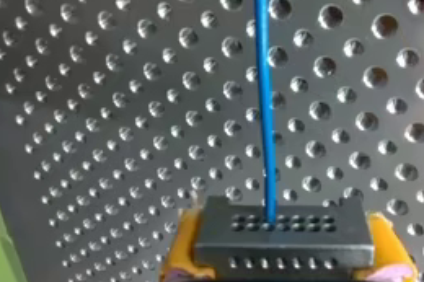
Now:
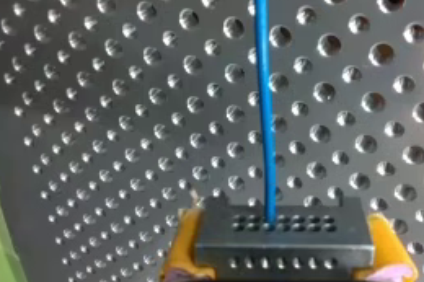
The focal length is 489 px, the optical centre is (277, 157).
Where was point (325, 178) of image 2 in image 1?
[324, 157]
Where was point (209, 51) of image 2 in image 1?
[206, 23]
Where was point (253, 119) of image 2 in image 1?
[251, 96]
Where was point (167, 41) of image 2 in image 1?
[162, 13]
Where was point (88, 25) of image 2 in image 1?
out of view
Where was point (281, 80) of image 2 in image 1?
[280, 55]
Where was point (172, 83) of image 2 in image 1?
[167, 58]
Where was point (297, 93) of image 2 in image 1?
[297, 68]
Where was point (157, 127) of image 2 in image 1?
[152, 105]
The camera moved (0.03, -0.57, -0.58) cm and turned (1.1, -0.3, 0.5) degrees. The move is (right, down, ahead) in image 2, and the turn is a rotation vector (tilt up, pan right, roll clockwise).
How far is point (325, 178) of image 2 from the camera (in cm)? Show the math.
Same point in image 1: (324, 157)
Lens distortion: small
Corrected for the turn = (324, 157) rotated by (-1.1, 0.3, -0.5) degrees = (327, 166)
Shift in y = 166 − 178 = -12 px
Pixels from centre = 166 − 157 = 9 px
Depth = (focal length × move down − pixels from centre × move ahead) / shift = (489 × (-0.57) − 9 × (-0.58)) / (-12) = (-278.73 − (-5.22)) / (-12) = -273.51 / (-12) = 22.8 cm
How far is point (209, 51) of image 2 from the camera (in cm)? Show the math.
Same point in image 1: (206, 23)
Lens distortion: small
Corrected for the turn = (206, 23) rotated by (-1.1, 0.3, -0.5) degrees = (208, 34)
Shift in y = 34 − 51 = -17 px
Pixels from centre = 34 − 157 = -123 px
Depth = (focal length × move down − pixels from centre × move ahead) / shift = (489 × (-0.57) − (-123) × (-0.58)) / (-17) = (-278.73 − 71.34) / (-17) = -350.07 / (-17) = 20.6 cm
